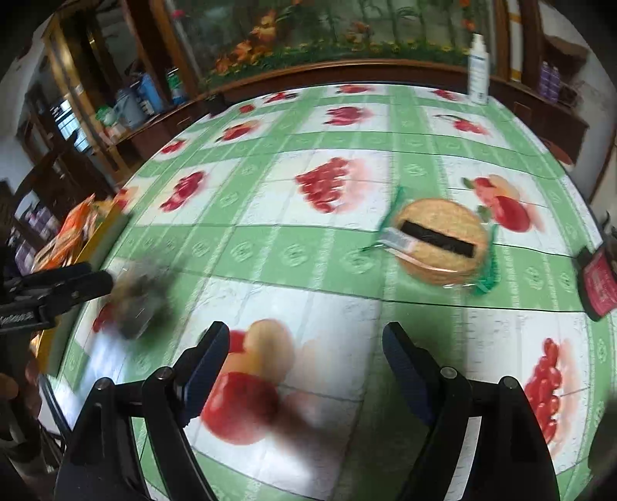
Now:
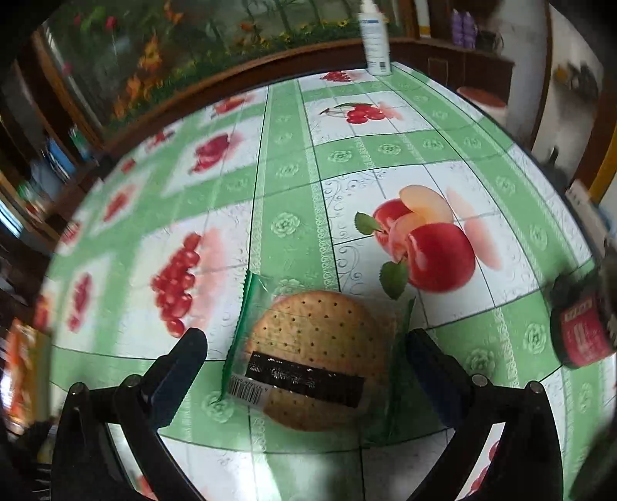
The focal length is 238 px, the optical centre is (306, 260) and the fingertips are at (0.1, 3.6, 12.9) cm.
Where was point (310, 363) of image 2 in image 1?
[443, 231]
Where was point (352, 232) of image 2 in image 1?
[459, 185]
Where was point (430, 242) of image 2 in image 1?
[506, 205]
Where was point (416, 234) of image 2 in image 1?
[498, 198]
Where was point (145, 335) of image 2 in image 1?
[283, 210]
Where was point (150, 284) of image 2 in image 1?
[292, 179]
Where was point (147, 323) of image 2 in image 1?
[287, 203]
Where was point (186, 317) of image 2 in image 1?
[335, 202]
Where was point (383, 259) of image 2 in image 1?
[478, 203]
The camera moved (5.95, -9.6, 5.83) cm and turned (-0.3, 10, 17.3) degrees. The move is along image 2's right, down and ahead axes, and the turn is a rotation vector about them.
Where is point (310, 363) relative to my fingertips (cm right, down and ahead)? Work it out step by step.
In image 1: (443, 231)
Lens distortion: too large to triangulate
Depth by eye ~ 10.7 cm
Right of the camera ~ 0.2 cm
Down from the camera ~ 4.9 cm
From the fingertips = (right, down, depth) - fingertips = (0.2, 4.9, 10.7) - (0.1, 3.6, 12.9) = (0.1, 1.3, -2.2) cm
If I closed now, would that point be between the fingertips? yes
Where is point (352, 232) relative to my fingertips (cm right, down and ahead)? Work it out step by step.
In image 1: (459, 185)
Lens distortion: too large to triangulate
Depth by eye ~ 16.0 cm
Right of the camera = (x - centre x) * depth / focal length = (352 - 306) * 16.0 / 238 = 3.1 cm
Down from the camera = (y - centre y) * depth / focal length = (232 - 260) * 16.0 / 238 = -1.9 cm
From the fingertips = (right, down, depth) - fingertips = (3.1, -1.9, 16.0) - (0.1, 3.6, 12.9) = (3.0, -5.5, 3.1) cm
If I closed now, would that point be between the fingertips? no
